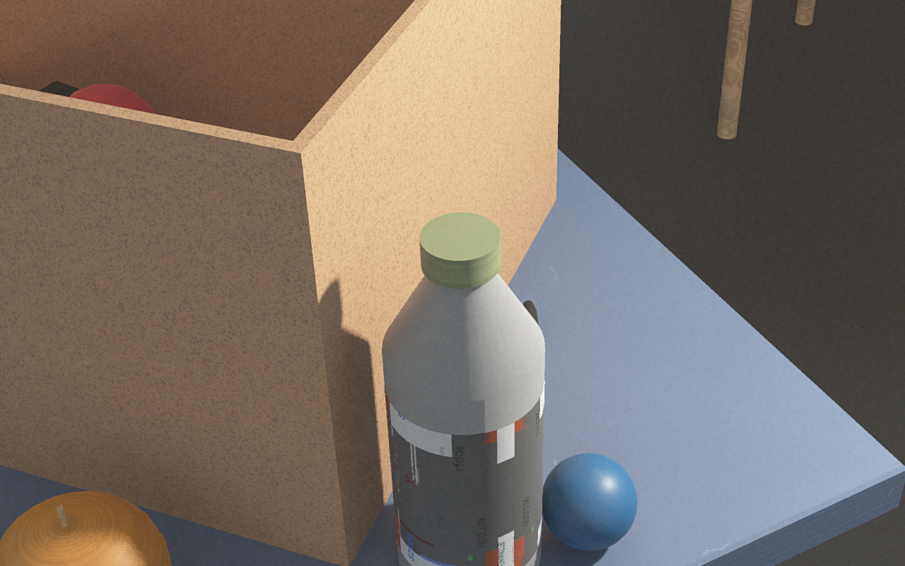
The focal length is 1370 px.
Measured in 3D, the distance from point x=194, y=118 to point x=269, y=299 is 39.3 centimeters.
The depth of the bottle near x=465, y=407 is 51.6 centimeters.
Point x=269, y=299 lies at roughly 52.4 centimeters from the camera.
